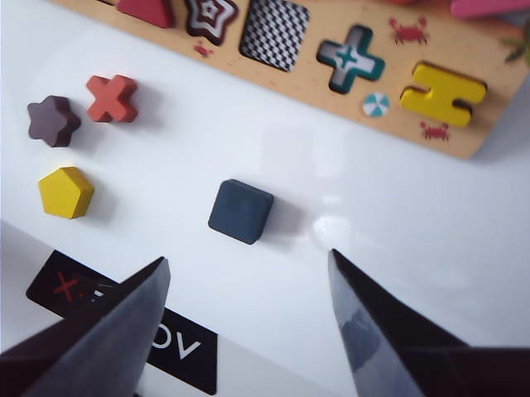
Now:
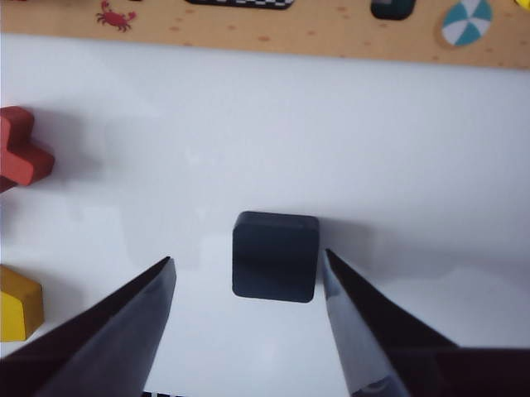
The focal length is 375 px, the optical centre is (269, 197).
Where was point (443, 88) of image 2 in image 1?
[364, 141]
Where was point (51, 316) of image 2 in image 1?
[91, 211]
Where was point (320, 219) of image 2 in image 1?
[275, 197]
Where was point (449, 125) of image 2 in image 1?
[363, 163]
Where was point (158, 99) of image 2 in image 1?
[208, 99]
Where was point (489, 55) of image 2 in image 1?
[386, 127]
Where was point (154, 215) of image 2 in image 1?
[180, 165]
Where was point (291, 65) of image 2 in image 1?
[285, 103]
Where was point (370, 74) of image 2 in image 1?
[326, 121]
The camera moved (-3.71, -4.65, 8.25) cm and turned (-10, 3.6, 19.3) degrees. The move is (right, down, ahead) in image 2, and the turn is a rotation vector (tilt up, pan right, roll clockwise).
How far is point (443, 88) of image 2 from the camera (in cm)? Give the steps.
Match in image 1: (364, 141)
Lens distortion: small
Without the rotation = (364, 141) rotated by (10, -3.6, -19.3) degrees = (308, 48)
Parallax in x = 308 - 443 = -135 px
Pixels from centre = 308 - 269 = 39 px
Depth = (focal length * move right - pixels from centre * move ahead) / parallax = (375 * (-3.71) - 39 * 8.25) / (-135) = (-1391.25 - 321.75) / (-135) = -1713 / (-135) = 12.7 cm
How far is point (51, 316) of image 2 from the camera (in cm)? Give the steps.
Match in image 1: (91, 211)
Lens distortion: small
Without the rotation = (91, 211) rotated by (10, -3.6, -19.3) degrees = (67, 210)
Parallax in y = 210 - 316 = -106 px
Pixels from centre = 210 - 197 = 13 px
Depth = (focal length * move down - pixels from centre * move ahead) / parallax = (375 * (-4.65) - 13 * 8.25) / (-106) = (-1743.75 - 107.25) / (-106) = -1851 / (-106) = 17.5 cm
